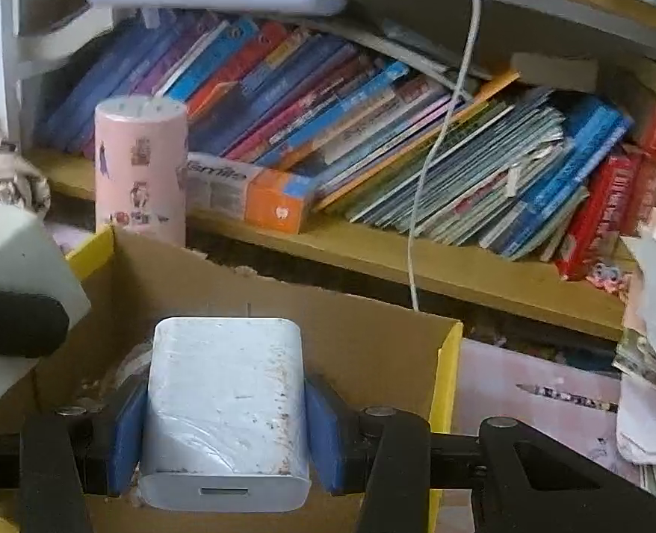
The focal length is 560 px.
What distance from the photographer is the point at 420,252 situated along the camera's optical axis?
1.823 feet

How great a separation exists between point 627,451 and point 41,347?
15.15 inches

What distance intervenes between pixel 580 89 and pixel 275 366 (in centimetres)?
52.9

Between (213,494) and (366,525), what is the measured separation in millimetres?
67

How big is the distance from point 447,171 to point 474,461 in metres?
0.474

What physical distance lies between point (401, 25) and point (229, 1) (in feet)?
0.646

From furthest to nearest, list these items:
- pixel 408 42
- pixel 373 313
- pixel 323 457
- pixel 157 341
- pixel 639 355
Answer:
pixel 408 42, pixel 639 355, pixel 373 313, pixel 157 341, pixel 323 457

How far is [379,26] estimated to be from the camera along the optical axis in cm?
50.2

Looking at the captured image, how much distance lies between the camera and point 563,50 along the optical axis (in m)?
0.534

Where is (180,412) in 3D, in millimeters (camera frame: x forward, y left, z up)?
(124, 34, -34)

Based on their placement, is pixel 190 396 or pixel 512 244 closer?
pixel 190 396

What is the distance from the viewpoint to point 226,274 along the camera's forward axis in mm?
343

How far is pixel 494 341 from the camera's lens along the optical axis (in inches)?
21.27

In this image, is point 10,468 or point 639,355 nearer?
point 10,468

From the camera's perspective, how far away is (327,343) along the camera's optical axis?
1.139 feet

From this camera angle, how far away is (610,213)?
515 mm

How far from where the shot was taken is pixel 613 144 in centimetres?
48.1

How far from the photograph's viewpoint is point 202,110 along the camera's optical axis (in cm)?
55.6

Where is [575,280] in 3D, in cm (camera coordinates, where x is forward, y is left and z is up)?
(55.9, -26.8, -1.5)

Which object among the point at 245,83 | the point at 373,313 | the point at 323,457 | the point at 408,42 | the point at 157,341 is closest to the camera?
the point at 323,457

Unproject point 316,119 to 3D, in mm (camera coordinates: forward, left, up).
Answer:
(542, 9, 146)

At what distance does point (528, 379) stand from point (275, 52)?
1.281 feet

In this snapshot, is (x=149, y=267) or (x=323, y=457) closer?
(x=323, y=457)
